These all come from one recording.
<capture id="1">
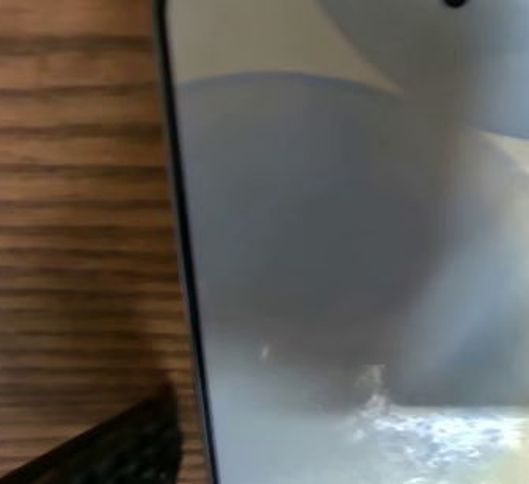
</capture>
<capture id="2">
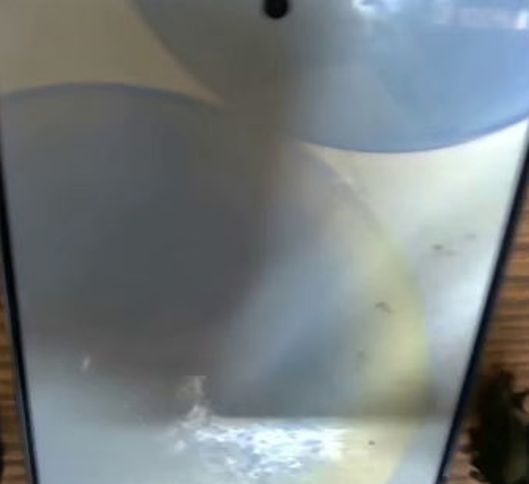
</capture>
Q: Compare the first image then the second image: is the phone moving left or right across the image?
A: Left
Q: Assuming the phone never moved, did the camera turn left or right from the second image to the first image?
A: Left
